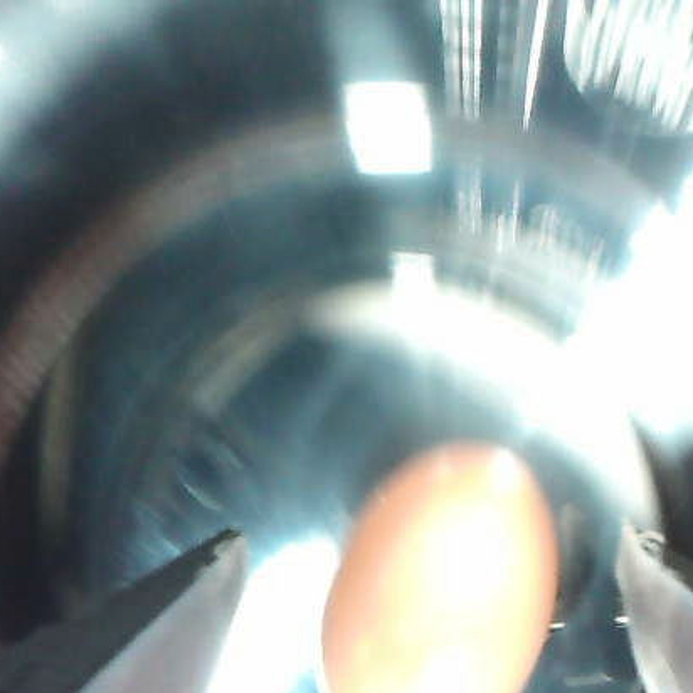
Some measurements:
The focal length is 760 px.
The reddish-brown egg within 5 centimeters of the fingers' ends?
Answer:
Yep
